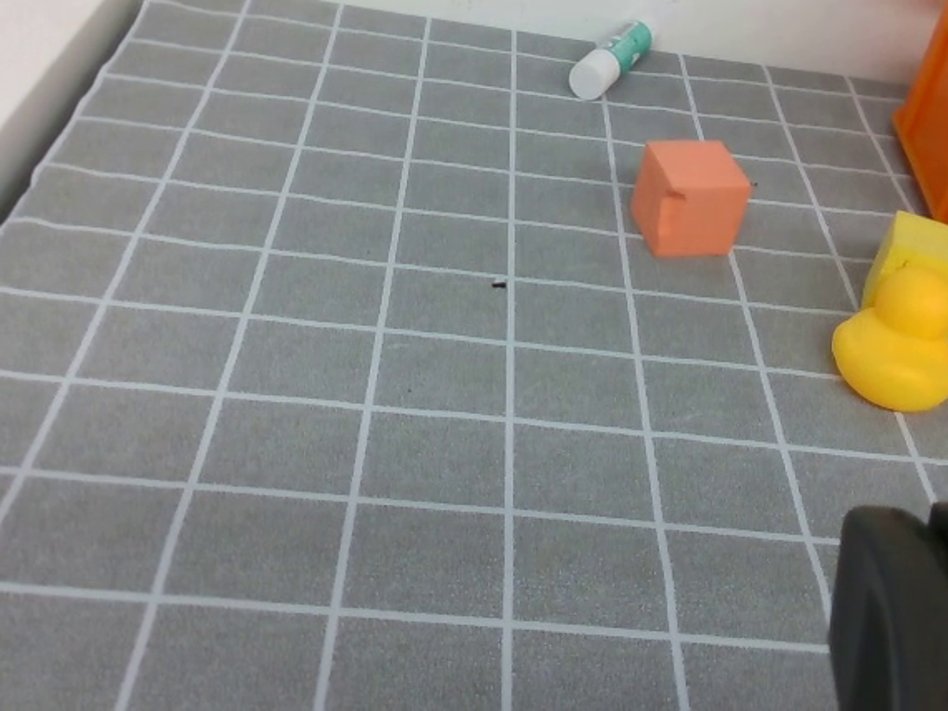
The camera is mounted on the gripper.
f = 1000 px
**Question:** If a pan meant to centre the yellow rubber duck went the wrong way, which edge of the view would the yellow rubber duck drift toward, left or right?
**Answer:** right

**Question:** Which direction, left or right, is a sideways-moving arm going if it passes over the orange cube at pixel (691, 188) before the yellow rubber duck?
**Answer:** right

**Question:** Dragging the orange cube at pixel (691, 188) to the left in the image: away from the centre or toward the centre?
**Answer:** toward the centre

